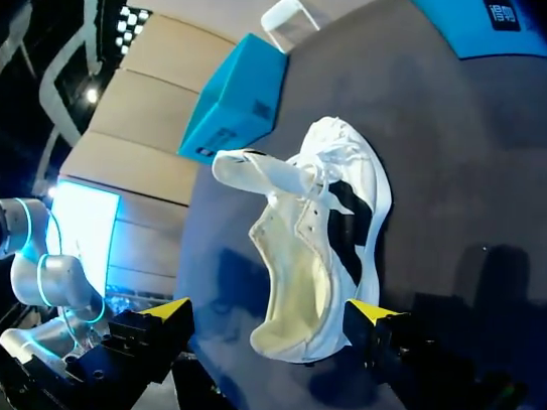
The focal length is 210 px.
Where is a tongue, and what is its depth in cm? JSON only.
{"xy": [229, 164], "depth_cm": 16.4}
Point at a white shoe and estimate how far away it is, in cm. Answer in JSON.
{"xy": [313, 235], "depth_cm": 15.8}
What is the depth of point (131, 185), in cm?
160.4
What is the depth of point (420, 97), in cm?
18.2
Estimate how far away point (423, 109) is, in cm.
17.9
